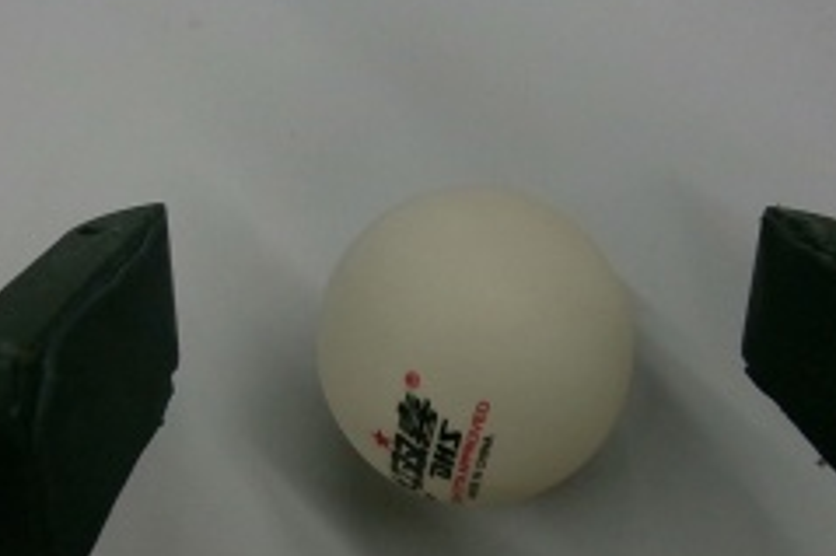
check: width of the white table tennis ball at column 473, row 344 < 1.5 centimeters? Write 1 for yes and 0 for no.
0
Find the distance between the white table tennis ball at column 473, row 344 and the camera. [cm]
7.9
